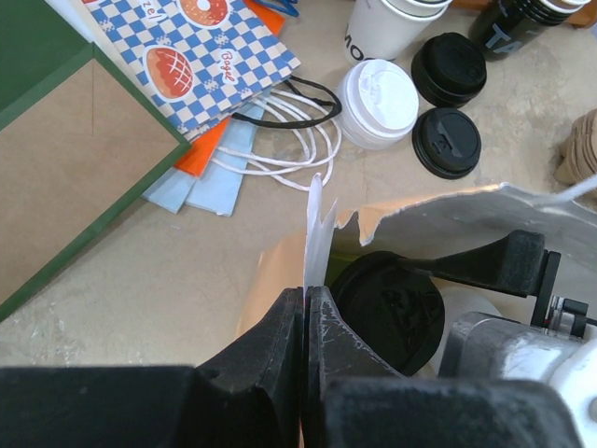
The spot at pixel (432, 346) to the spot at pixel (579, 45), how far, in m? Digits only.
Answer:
0.584
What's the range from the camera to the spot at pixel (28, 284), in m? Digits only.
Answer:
0.331
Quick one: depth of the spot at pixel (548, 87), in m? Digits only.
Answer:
0.539
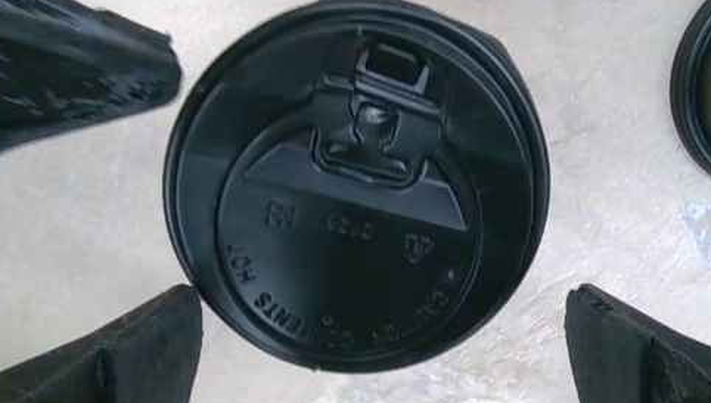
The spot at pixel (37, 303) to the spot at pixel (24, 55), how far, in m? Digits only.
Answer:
0.235
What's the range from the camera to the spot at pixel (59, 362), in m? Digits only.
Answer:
0.099
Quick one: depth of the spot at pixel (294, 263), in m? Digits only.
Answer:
0.146
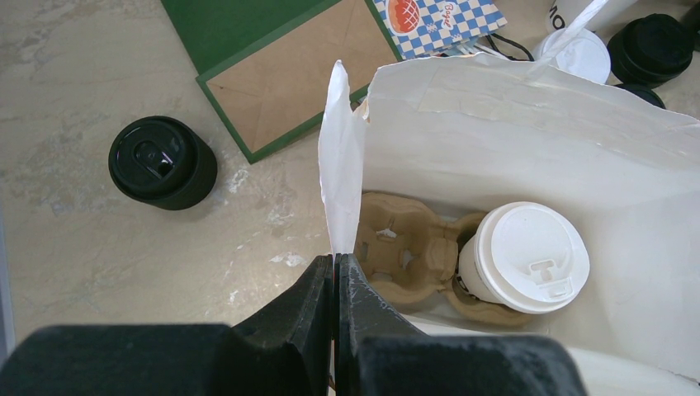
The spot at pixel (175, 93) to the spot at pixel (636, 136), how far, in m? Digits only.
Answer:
0.439
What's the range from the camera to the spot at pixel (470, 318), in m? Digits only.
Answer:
0.346
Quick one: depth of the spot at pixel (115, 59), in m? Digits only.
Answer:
0.420
